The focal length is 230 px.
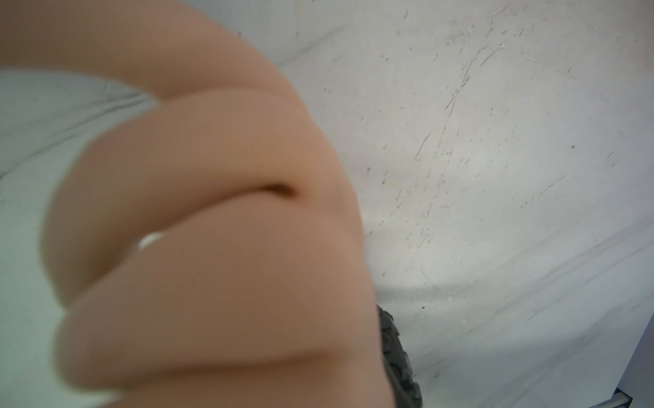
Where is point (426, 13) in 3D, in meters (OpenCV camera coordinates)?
(0.061, -0.103, 0.134)

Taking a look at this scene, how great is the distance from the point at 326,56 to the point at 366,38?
0.025 meters

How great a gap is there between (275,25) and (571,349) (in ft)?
1.531

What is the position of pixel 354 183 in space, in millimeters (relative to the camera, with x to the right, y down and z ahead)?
(20, -11, 147)

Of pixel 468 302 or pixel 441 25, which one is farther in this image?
pixel 468 302

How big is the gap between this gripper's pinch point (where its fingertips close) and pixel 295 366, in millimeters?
29

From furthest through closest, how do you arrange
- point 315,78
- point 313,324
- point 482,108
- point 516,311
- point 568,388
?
point 568,388
point 516,311
point 482,108
point 315,78
point 313,324

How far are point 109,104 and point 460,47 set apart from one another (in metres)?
0.195

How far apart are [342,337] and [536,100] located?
0.706 feet

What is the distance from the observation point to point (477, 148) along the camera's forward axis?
0.557 feet

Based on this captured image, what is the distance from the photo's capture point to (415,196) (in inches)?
6.44

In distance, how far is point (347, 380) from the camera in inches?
2.62

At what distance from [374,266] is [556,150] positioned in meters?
0.185

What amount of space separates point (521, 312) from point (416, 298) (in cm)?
14.6

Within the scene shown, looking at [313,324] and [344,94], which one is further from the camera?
[344,94]

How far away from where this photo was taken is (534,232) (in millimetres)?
214

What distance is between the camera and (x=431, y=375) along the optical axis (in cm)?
22.0

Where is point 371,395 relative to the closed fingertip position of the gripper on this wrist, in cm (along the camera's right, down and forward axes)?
(2.1, 2.7, 0.2)

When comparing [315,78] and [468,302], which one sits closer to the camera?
[315,78]

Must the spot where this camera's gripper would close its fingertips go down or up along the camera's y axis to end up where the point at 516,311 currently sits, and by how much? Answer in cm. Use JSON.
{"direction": "down", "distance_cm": 5.7}

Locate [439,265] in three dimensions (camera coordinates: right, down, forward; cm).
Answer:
(9.6, 4.9, 18.8)

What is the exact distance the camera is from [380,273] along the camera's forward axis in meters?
0.172

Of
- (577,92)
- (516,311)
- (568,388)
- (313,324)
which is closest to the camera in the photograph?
(313,324)

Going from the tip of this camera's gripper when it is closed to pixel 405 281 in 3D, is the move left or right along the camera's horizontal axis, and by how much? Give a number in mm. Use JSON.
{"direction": "right", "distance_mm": 65}

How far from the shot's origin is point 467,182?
175 millimetres

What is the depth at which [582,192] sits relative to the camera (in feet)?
0.726

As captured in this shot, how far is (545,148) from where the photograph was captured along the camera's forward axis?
0.626ft
